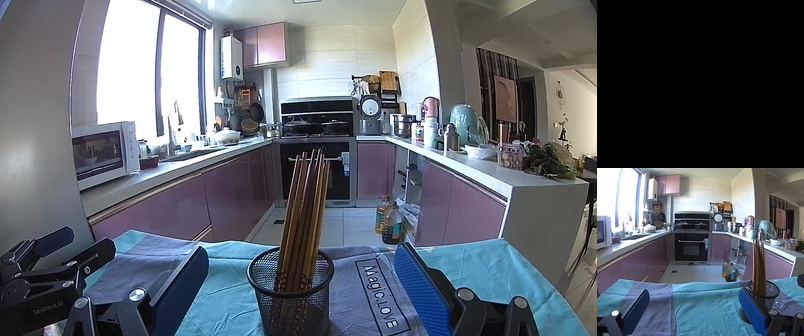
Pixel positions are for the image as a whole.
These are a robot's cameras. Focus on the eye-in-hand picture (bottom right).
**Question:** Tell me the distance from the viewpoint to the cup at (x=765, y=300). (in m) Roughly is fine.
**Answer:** Estimated at 0.20 metres.

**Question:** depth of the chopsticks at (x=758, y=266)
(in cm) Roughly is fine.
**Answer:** Close to 27 centimetres.

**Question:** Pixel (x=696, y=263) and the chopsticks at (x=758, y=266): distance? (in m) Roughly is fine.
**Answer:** They're about 2.33 metres apart.

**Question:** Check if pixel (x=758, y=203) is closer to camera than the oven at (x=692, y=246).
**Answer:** yep

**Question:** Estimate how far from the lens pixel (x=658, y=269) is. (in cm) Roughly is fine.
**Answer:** 156 centimetres.

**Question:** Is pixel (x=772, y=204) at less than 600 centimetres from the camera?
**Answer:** yep

